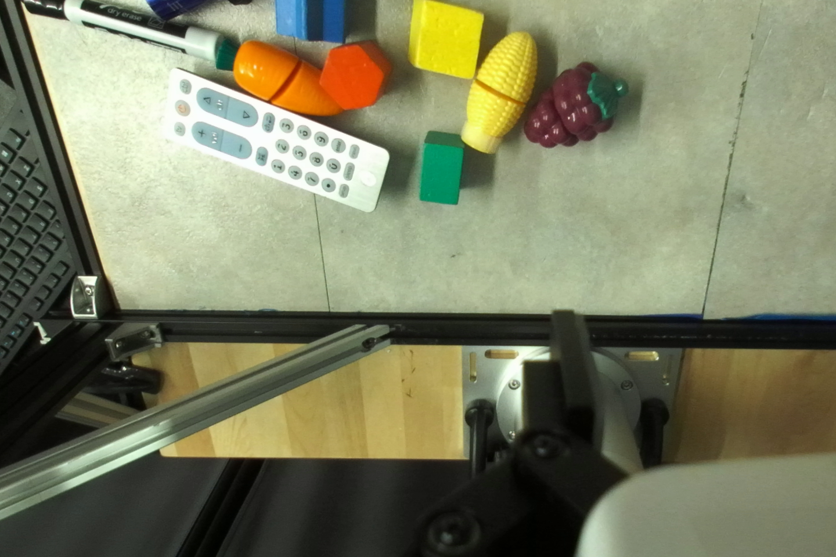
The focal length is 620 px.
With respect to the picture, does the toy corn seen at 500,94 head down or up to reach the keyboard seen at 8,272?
down
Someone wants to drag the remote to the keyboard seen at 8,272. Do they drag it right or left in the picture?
left
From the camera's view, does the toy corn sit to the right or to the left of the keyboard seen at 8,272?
right
